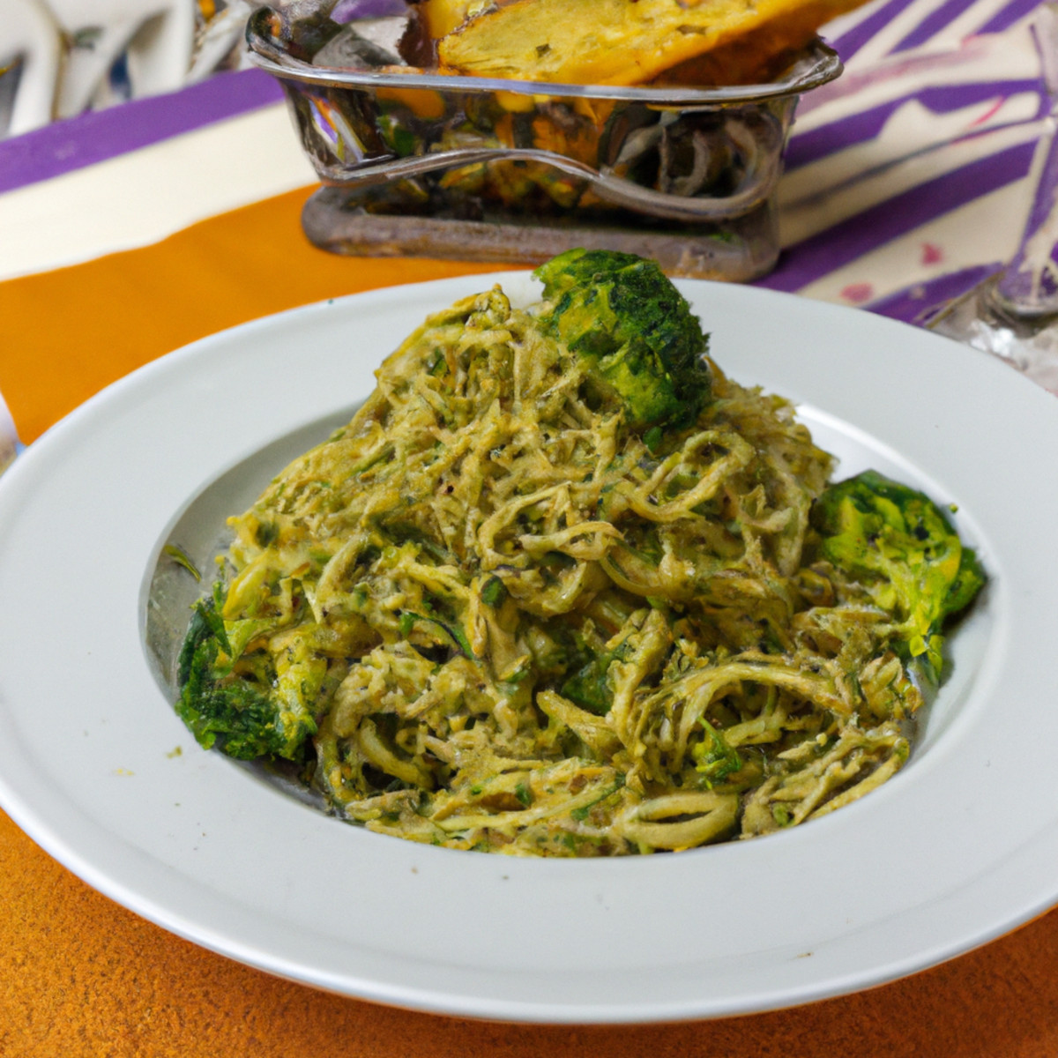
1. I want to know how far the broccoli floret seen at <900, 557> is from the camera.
31.3 centimetres
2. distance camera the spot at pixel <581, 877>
26.2 centimetres
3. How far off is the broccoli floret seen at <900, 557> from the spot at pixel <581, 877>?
9.8 centimetres
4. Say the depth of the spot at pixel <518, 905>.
25.8 centimetres
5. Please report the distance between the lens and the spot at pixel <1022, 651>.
29.2 centimetres
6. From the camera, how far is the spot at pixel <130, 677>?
29.1 centimetres
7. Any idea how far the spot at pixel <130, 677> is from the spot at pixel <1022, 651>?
16.5 centimetres
